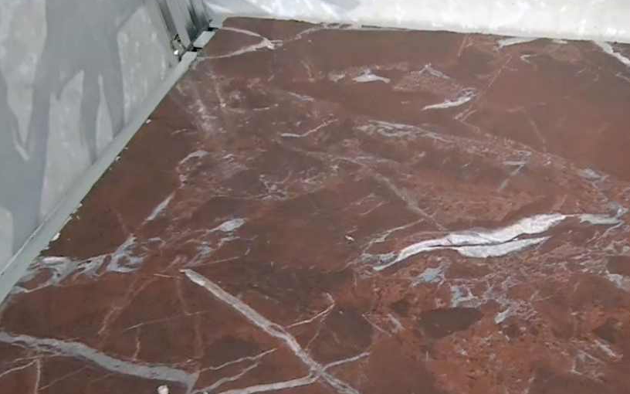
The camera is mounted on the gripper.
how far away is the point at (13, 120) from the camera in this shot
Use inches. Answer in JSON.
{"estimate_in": 14.7}

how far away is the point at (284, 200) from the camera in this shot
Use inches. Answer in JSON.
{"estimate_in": 11.4}

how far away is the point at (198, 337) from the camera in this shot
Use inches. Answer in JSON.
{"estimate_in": 9.3}

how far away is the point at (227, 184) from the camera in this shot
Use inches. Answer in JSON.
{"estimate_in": 12.1}

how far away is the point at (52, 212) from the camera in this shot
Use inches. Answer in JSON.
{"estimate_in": 15.5}

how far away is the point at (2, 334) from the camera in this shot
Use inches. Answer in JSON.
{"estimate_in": 10.2}

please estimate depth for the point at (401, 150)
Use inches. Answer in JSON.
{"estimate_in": 11.9}

